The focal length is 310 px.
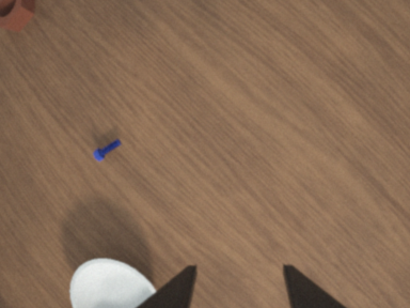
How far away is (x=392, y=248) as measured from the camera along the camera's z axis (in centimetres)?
18.1

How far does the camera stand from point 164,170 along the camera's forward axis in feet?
0.688

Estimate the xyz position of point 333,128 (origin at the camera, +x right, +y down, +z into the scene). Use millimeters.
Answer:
(85, -17, 189)

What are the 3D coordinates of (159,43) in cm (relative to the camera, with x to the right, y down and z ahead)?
(-3.4, -7.9, 21.0)

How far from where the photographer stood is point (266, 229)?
197 mm

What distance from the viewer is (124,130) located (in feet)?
0.705

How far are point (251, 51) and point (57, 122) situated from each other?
0.520ft

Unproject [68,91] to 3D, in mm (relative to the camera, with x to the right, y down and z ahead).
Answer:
(-109, -49, 224)

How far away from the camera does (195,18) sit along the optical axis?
8.07 inches

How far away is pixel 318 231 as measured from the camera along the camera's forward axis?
19.1 cm

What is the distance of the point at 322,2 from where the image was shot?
0.619ft

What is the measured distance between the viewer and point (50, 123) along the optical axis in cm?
22.7

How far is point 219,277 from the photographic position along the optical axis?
20.4cm
